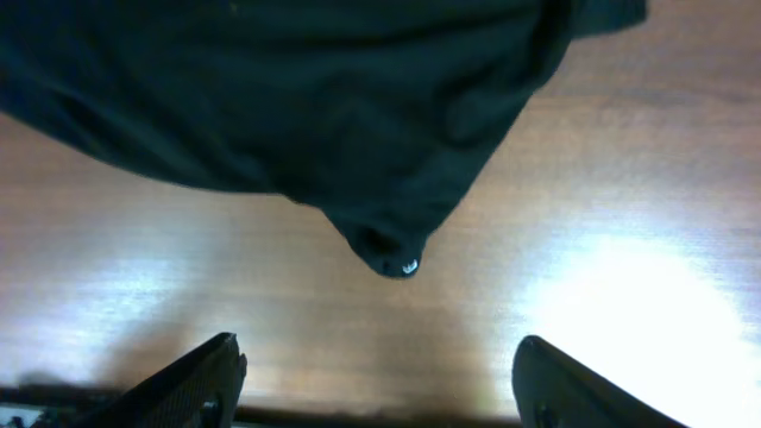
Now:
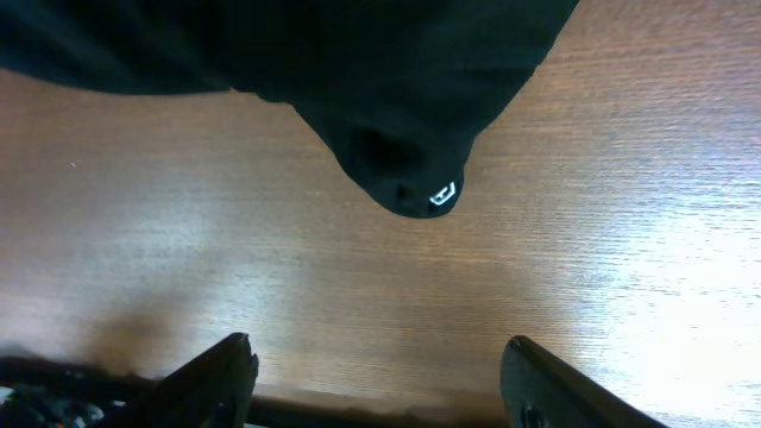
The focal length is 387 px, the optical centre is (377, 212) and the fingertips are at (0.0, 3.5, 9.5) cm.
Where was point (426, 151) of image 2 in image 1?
[402, 243]
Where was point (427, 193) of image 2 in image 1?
[401, 266]
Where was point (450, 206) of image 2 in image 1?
[414, 273]
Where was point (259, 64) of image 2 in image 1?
[297, 186]
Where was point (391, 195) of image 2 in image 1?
[380, 267]
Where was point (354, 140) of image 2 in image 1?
[360, 234]
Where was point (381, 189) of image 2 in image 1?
[374, 263]
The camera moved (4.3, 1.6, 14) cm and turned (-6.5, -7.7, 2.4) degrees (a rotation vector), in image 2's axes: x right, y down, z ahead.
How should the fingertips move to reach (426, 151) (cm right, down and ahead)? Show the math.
Same point in image 1: (402, 243)
Lens distortion: small
Corrected for the turn = (402, 243) rotated by (6.5, 7.7, -2.4) degrees = (455, 197)
Parallax in y = 197 - 151 = 46 px
Pixels from centre = 197 - 212 = -15 px
Depth = (focal length · move down - pixels from centre · move ahead) / parallax = (387 · 1.6 - (-15) · 14) / 46 = (619.2 - (-210)) / 46 = 829.2 / 46 = 18.0 cm
Right of the camera = (x - centre x) · depth / focal length = (426 - 377) · 18.0 / 387 = 2.3 cm
Down from the camera = (y - centre y) · depth / focal length = (151 - 212) · 18.0 / 387 = -2.8 cm
Offset = (right, down, depth) - fingertips = (2.3, -2.8, 18.0) - (0.0, 3.5, 9.5) = (2.3, -6.3, 8.5) cm
Between the fingers? no
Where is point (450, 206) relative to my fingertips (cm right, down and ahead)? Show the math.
Same point in image 1: (414, 273)
Lens distortion: small
Corrected for the turn = (414, 273) rotated by (6.5, 7.7, -2.4) degrees = (468, 227)
Parallax in y = 227 - 206 = 21 px
Pixels from centre = 227 - 212 = 15 px
Depth = (focal length · move down - pixels from centre · move ahead) / parallax = (387 · 1.6 - 15 · 14) / 21 = (619.2 - 210) / 21 = 409.2 / 21 = 19.5 cm
Right of the camera = (x - centre x) · depth / focal length = (450 - 377) · 19.5 / 387 = 3.7 cm
Down from the camera = (y - centre y) · depth / focal length = (206 - 212) · 19.5 / 387 = -0.3 cm
Offset = (right, down, depth) - fingertips = (3.7, -0.3, 19.5) - (0.0, 3.5, 9.5) = (3.7, -3.8, 10.0) cm
Between the fingers? no
